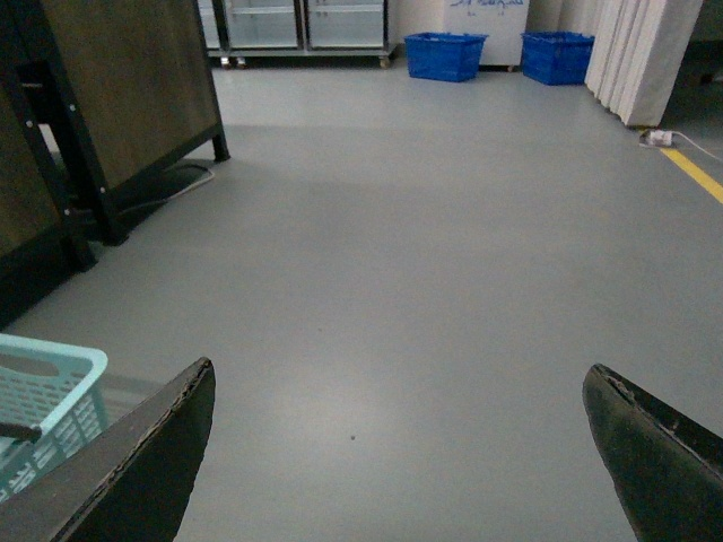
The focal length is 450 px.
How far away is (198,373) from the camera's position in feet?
0.294

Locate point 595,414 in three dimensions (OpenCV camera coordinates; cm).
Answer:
(5.0, 3.0, 9.5)

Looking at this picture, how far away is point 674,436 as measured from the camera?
2.93 inches

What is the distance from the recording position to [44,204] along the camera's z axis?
3.220ft

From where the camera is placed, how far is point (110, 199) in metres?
1.161

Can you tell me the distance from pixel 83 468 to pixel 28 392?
0.700 metres

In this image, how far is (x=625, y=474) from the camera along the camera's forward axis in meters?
0.086

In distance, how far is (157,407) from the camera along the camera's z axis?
79 mm

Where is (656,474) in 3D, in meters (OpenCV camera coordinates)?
(0.052, 0.035, 0.078)

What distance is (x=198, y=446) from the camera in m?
0.089

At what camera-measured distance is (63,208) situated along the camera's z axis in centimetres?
103.2

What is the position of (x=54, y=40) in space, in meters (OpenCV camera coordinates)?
(-0.668, -0.515, 0.970)

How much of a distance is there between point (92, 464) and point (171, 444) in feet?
0.044

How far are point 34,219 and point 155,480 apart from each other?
1.118 metres

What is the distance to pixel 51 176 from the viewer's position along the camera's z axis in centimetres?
99.4
